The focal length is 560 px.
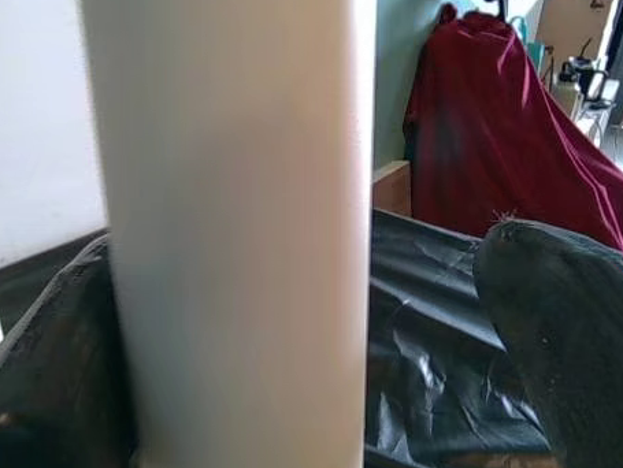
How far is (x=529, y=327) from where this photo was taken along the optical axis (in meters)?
0.083

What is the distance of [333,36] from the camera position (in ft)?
0.202

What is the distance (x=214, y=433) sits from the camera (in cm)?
7.0

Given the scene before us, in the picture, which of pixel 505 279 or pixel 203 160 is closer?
pixel 203 160

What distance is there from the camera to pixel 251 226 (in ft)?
0.206

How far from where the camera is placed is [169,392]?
6.9cm

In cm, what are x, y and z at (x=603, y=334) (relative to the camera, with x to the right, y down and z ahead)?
(3.5, 1.2, 7.0)

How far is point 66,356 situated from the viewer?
64 mm

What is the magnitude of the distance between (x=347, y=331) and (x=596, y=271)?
0.110ft

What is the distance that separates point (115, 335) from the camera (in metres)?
0.071

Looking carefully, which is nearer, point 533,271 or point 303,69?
point 303,69

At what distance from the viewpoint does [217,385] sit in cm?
6.8

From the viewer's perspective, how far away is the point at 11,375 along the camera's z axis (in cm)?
6.1

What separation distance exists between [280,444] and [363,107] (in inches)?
1.69

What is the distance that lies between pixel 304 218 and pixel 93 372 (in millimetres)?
31

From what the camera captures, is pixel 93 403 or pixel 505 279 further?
pixel 505 279

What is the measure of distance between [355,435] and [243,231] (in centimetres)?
3.5

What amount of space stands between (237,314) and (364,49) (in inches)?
1.36

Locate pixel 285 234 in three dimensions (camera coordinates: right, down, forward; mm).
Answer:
(-3, 0, 64)

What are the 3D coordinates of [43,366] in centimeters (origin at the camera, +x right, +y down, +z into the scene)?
(-3.0, 1.5, 6.2)
